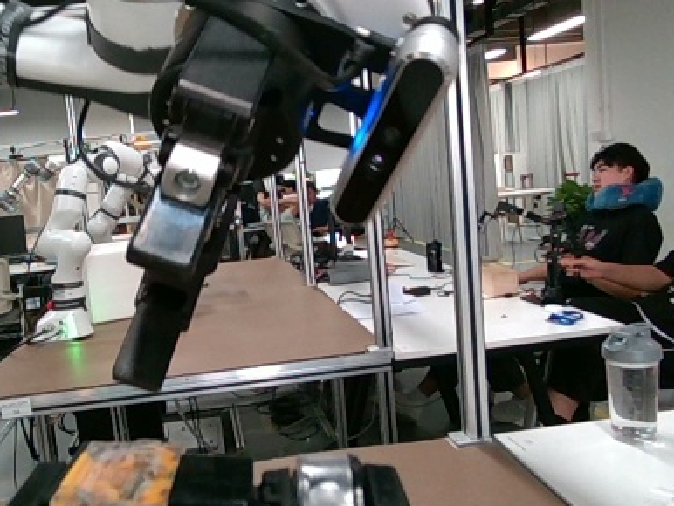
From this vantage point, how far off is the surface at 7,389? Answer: 1.75 meters, roughly.
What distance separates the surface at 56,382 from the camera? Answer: Roughly 1.80 meters from the viewpoint.
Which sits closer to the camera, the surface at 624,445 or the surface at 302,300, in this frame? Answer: The surface at 624,445 is nearer.
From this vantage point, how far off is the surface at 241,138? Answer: 0.26 meters from the camera.
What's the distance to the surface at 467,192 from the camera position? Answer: Around 1.22 meters.
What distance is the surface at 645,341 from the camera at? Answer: About 1.24 meters from the camera.
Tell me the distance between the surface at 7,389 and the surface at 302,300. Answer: Just about 1.26 meters.
